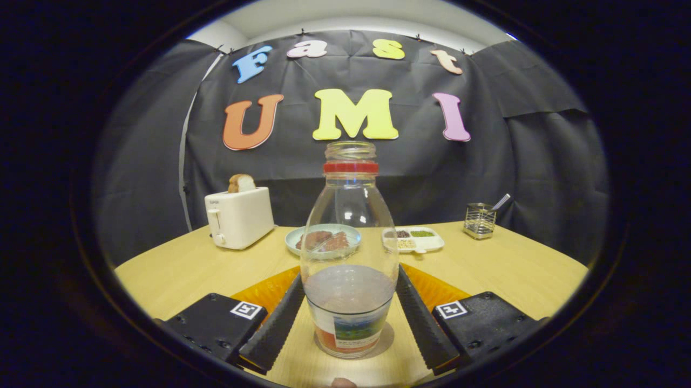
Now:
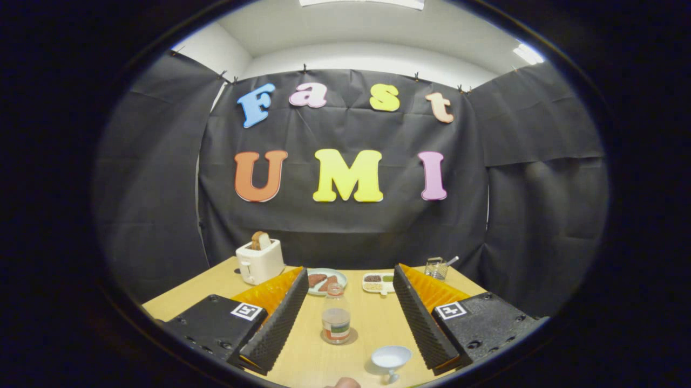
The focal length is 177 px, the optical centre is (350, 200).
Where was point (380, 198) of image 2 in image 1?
[395, 135]
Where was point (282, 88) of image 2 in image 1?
[279, 48]
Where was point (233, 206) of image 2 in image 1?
[219, 159]
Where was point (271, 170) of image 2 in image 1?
[264, 114]
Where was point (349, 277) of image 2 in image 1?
[363, 234]
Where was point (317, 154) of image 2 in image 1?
[318, 94]
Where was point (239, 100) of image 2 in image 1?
[235, 63]
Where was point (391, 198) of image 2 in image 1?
[408, 136]
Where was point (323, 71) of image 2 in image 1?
[322, 33]
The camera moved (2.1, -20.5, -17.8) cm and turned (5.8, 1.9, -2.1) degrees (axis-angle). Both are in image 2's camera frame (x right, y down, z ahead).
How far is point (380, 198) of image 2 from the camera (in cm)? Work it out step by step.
Same point in image 1: (395, 135)
Lens distortion: too large to triangulate
Depth ≈ 85.0 cm
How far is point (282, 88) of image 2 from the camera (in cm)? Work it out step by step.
Same point in image 1: (279, 48)
Lens distortion: too large to triangulate
Depth ≈ 82.8 cm
